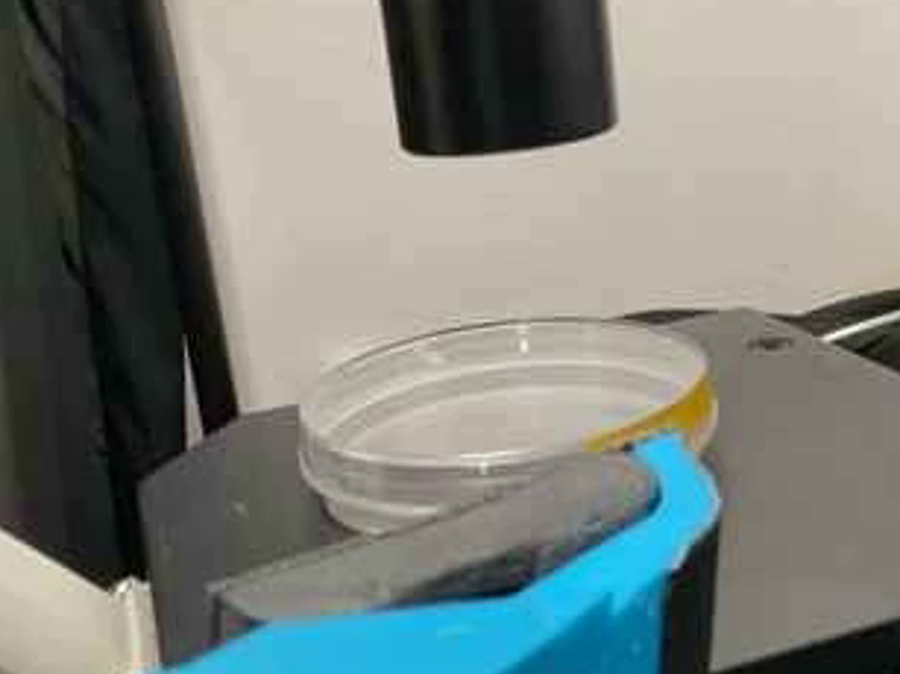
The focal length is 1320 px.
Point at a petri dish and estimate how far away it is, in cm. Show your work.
Location: (438, 420)
Opposite edges: (299, 459), (706, 358)
Apparent size = sqrt((706 - 299)**2 + (459 - 358)**2) = 419 px
Real size ~ 8.3 cm
Distance from the camera = focal length * real size / apparent size = 1320 * 8.3 / 419 = 26.1 cm
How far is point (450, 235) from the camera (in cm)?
83.6
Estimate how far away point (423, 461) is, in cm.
23.4
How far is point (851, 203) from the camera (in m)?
0.822
